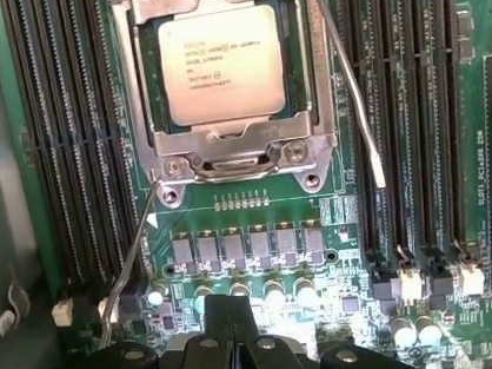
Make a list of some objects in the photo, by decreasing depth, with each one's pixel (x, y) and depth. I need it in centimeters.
1. silver cylindrical capacitor: [201, 291], 19.5 cm
2. silver cylindrical capacitor: [238, 289], 19.0 cm
3. silver cylindrical capacitor: [274, 294], 18.4 cm
4. silver cylindrical capacitor: [305, 290], 18.1 cm
5. silver cylindrical capacitor: [404, 335], 17.9 cm
6. silver cylindrical capacitor: [429, 331], 17.9 cm

